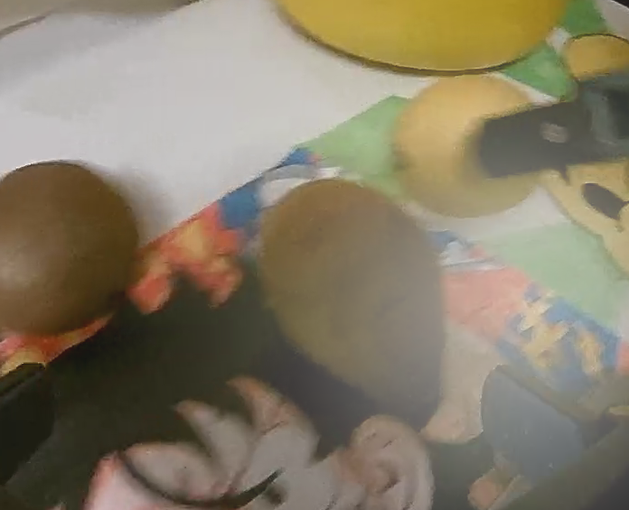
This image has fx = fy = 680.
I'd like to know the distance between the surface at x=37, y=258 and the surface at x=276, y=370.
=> 0.082m
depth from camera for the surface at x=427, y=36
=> 0.295m
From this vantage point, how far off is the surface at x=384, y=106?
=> 0.313m
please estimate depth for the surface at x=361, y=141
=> 0.292m
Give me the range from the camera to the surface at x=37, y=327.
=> 0.198m
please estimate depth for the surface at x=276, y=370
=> 0.209m
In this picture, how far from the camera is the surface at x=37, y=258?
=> 0.191m
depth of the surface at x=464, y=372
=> 0.213m
